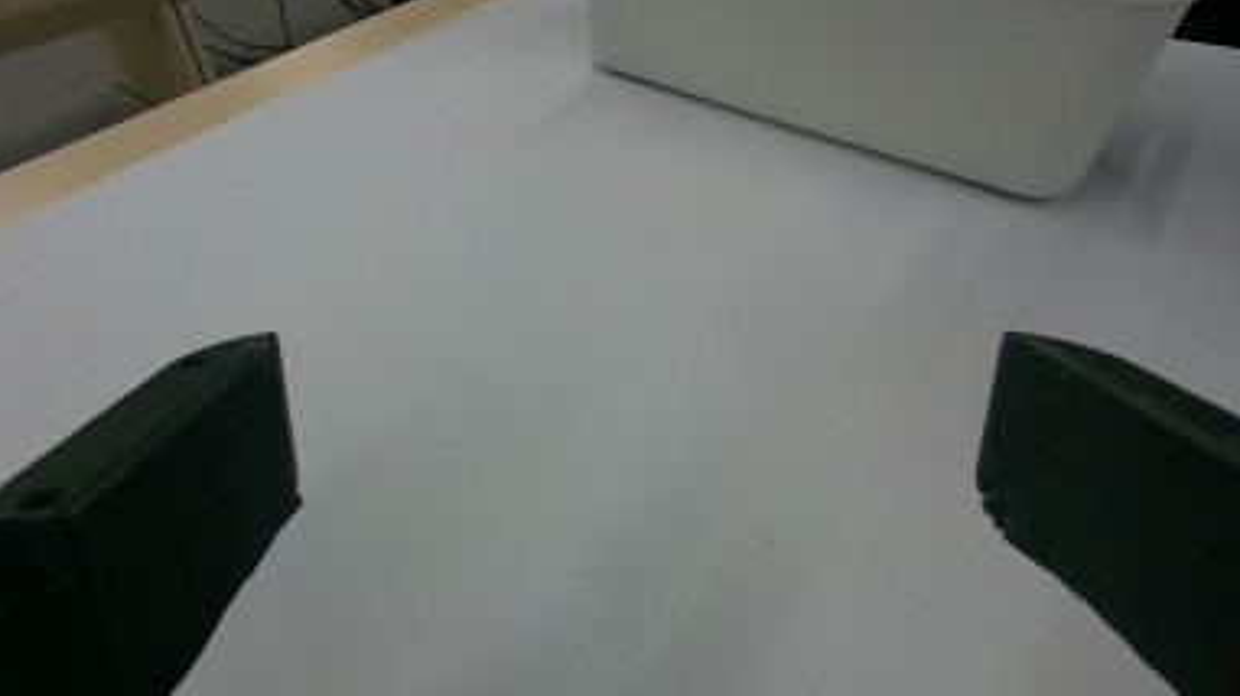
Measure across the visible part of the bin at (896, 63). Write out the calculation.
Actual span ≈ 26.0 cm
Opposite edges: (597, 56), (1157, 56)
Apparent span = 1157 - 597 = 560 px
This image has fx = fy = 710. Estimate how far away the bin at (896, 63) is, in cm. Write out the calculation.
Depth = focal length · actual span / apparent span = 710 · 26.0 / 560 = 33.0 cm
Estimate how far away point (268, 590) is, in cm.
19.4
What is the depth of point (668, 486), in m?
0.22
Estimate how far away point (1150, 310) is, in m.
0.27
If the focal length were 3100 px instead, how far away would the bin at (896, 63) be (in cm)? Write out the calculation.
Depth = focal length · actual span / apparent span = 3100 · 26.0 / 560 = 143.9 cm
